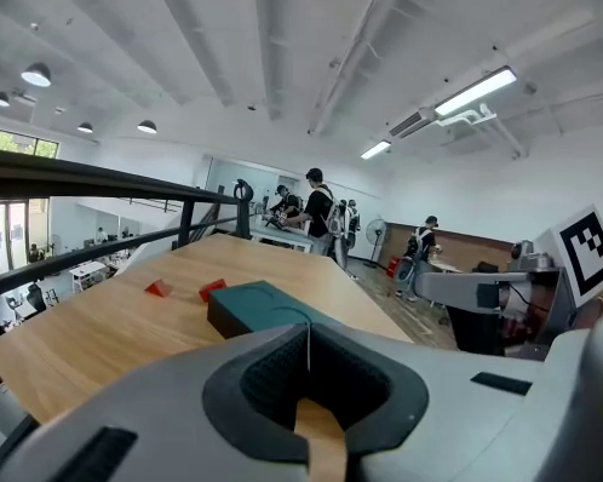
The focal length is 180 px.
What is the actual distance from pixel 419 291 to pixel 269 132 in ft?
18.560

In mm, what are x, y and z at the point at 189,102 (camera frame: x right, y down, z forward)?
(-3311, -4056, 4106)

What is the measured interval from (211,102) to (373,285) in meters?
6.433

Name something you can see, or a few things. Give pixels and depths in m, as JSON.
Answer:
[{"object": "box", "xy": [262, 304], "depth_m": 0.339}]

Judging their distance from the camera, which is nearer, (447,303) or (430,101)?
(447,303)

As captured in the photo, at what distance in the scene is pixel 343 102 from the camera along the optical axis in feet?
10.686

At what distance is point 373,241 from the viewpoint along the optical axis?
17.943ft

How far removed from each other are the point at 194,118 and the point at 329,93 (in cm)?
396.4

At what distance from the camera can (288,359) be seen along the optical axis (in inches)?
3.32

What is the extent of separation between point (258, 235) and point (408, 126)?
9.271 feet

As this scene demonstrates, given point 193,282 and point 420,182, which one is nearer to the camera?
point 193,282

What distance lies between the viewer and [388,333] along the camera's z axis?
43.8 centimetres

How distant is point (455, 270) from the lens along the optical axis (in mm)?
2721

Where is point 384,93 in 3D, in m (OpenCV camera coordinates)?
(1.492, -2.677, 2.593)

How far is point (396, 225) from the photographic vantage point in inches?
195.41

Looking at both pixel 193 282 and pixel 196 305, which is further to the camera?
pixel 193 282

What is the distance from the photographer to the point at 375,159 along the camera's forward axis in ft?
16.992

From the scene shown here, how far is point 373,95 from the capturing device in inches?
107.95
